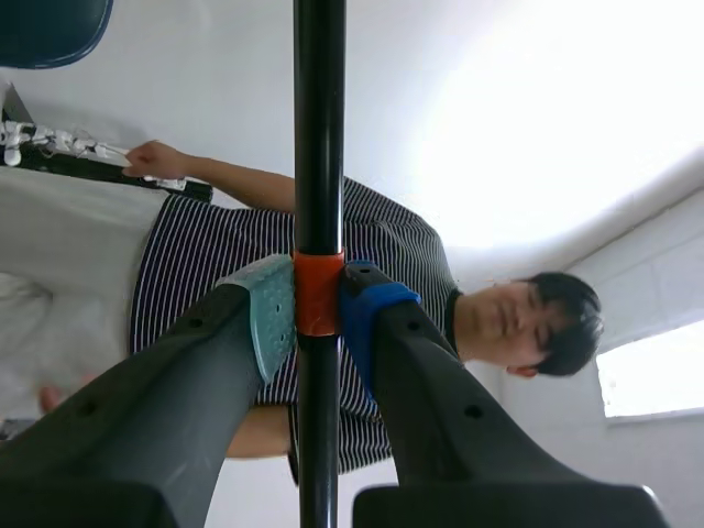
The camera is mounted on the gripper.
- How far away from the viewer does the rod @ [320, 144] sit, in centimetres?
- About 10.9 centimetres from the camera.
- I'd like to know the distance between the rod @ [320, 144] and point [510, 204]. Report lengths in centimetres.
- It comes to 186.8 centimetres.
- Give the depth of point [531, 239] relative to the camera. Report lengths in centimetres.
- Estimated at 207.3 centimetres.
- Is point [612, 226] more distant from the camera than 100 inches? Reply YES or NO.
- NO
